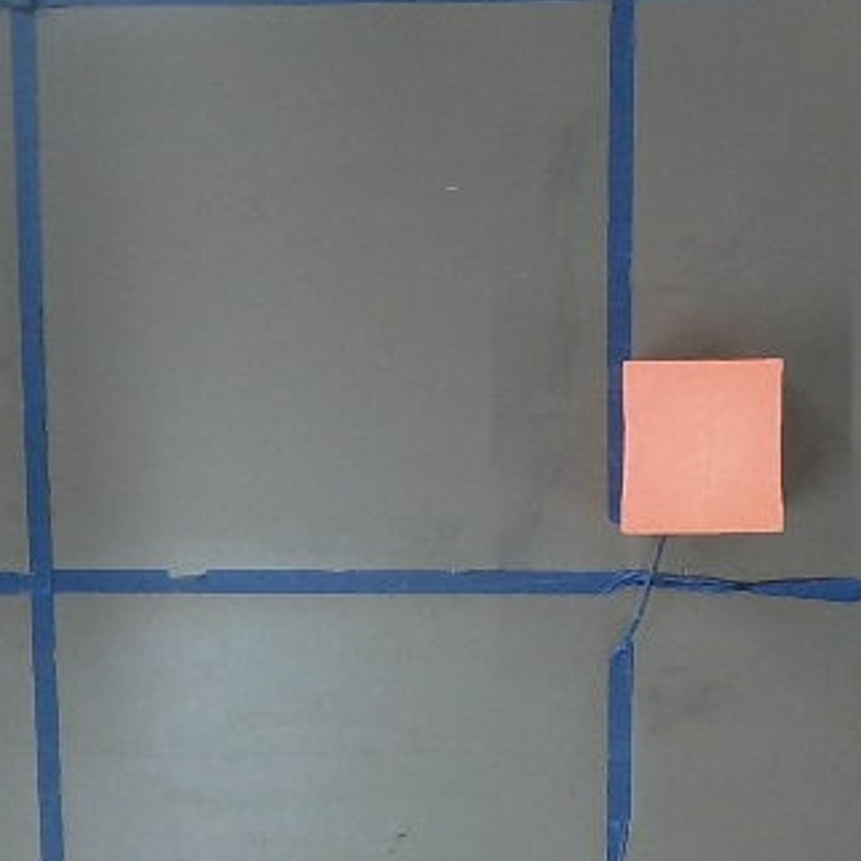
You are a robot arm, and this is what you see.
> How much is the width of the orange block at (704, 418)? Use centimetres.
About 5.6 centimetres across.
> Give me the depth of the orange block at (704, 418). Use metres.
About 0.453 metres from the camera.
